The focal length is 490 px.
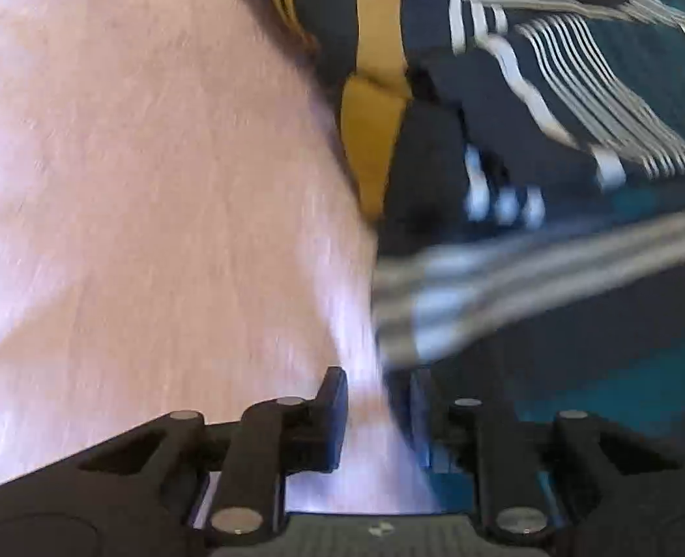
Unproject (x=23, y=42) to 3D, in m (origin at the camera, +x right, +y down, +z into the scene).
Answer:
(-0.189, -0.134, 0.209)

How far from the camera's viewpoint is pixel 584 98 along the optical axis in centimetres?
22.2

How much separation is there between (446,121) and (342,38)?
2.59 inches

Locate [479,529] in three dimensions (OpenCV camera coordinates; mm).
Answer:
(19, 36, 60)

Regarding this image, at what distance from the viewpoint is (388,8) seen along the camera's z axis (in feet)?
0.717

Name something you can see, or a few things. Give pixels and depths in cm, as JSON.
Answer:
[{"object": "striped shirt", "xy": [616, 212], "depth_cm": 20.1}, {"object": "pink bedsheet", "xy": [96, 141], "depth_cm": 19.8}]

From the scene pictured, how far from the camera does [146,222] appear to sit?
7.41 inches

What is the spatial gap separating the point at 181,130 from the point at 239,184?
0.137 feet

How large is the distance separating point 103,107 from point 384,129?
0.136m

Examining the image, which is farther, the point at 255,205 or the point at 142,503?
the point at 255,205

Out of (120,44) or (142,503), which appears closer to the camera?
(142,503)

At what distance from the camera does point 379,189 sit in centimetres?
19.4

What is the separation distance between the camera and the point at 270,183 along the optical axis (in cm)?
20.0

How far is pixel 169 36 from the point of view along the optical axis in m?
0.223

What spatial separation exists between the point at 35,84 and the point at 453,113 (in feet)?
0.698

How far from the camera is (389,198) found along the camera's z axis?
0.630 feet

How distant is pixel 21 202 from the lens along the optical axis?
0.182m
